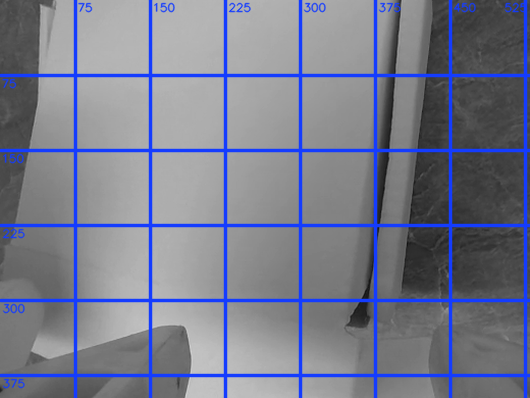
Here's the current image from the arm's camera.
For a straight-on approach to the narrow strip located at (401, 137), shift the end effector 1.0 inches right and 1.6 inches up.
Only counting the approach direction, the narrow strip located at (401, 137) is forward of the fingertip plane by 1.4 inches.
